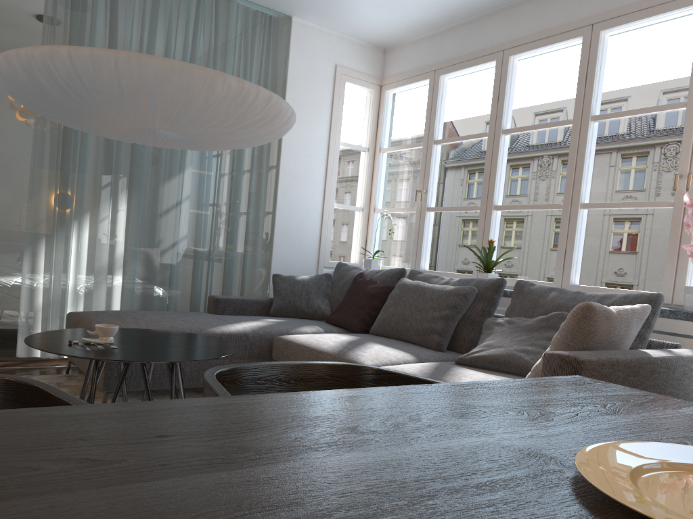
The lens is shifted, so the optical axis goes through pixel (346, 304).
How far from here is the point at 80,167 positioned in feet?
13.1

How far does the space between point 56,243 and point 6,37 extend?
1280 mm

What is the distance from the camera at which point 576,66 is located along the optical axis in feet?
86.0

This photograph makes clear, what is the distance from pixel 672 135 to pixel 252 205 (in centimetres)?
5903

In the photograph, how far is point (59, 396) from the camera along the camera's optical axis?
33.2 inches

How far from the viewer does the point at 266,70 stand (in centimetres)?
468

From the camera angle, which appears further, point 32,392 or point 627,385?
point 627,385

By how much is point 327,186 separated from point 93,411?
14.8 feet

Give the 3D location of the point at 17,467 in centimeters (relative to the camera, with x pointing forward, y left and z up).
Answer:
(55, 30, -15)

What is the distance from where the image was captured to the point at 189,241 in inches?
176

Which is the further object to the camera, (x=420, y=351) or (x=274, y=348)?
(x=274, y=348)

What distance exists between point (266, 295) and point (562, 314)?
263 cm

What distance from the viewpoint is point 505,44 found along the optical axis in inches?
165

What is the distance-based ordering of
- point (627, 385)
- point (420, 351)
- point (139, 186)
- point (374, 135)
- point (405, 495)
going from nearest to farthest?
1. point (405, 495)
2. point (627, 385)
3. point (420, 351)
4. point (139, 186)
5. point (374, 135)

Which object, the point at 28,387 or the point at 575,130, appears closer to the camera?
the point at 28,387

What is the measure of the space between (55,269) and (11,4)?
1.64 m

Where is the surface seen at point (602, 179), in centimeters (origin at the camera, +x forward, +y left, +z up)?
(5823, -2492, 1218)

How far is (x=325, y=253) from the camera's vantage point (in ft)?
17.0

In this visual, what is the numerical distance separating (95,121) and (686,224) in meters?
2.99

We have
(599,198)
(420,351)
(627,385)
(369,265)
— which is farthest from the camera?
(599,198)

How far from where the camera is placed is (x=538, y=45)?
397 centimetres

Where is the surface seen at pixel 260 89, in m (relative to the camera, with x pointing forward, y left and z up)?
(2.69, 0.39, 0.97)

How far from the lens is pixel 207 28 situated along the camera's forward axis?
4377mm
